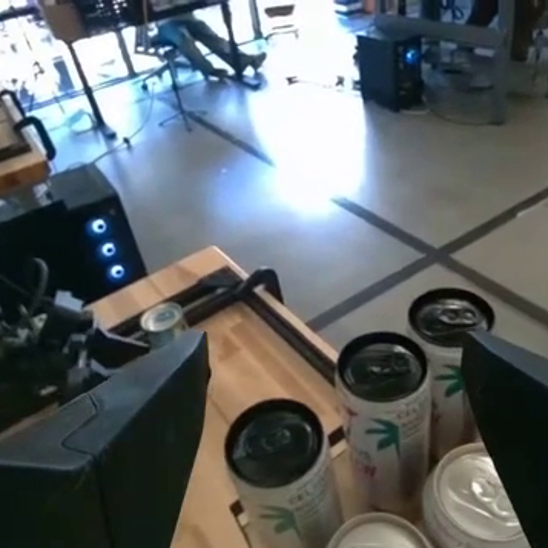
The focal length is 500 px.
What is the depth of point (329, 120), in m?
3.738
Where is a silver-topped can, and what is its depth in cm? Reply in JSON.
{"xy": [161, 320], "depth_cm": 63.2}
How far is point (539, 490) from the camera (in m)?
0.081
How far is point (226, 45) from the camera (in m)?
4.538
